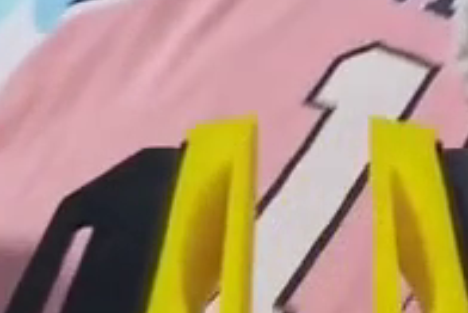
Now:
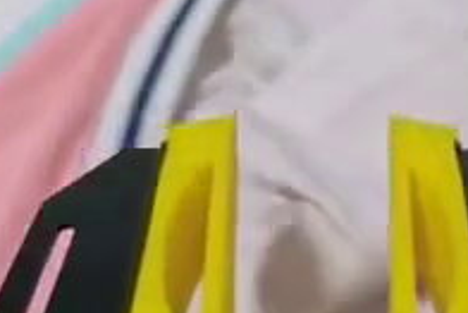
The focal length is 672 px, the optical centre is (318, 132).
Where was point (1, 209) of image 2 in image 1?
[310, 60]
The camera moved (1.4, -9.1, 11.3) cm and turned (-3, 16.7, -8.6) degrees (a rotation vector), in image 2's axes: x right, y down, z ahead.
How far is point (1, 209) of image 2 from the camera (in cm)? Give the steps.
Same point in image 1: (310, 60)
Lens distortion: too large to triangulate
Estimated depth: about 22.3 cm
